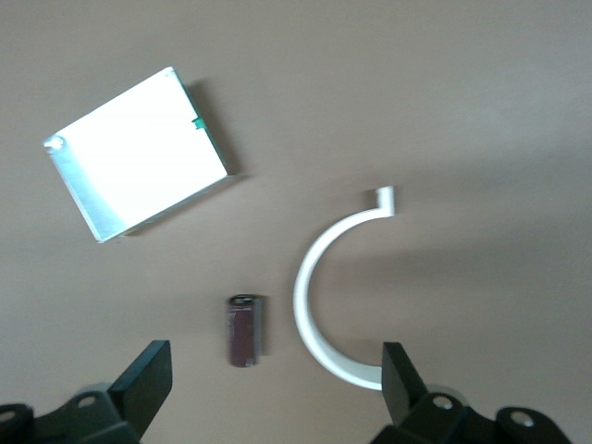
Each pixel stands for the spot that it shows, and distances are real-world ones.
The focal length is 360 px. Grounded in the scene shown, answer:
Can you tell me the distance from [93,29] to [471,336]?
17.72 inches

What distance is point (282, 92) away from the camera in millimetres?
318

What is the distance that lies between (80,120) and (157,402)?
0.259 metres

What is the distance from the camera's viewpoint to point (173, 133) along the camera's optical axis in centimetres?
29.4

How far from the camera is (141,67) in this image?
32.6cm

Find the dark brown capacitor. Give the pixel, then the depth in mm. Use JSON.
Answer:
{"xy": [246, 330], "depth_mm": 329}

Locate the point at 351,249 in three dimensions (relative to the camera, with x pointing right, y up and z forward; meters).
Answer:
(0.048, -0.022, 0.332)

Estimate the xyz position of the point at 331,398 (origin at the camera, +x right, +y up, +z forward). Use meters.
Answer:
(0.033, -0.172, 0.356)

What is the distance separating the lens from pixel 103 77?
33.0 centimetres

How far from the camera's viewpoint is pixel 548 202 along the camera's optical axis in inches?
12.25

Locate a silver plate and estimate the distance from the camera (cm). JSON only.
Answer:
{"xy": [139, 163], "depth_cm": 30.0}

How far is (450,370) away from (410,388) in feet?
0.867

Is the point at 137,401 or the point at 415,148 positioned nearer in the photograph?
the point at 137,401

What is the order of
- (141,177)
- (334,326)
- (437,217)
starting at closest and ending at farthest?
1. (141,177)
2. (437,217)
3. (334,326)

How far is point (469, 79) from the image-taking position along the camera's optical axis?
0.994 feet

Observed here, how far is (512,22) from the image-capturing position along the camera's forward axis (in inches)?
11.56

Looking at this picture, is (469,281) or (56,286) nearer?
(469,281)

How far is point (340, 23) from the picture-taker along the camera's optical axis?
30.6 centimetres

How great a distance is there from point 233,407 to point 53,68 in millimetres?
374
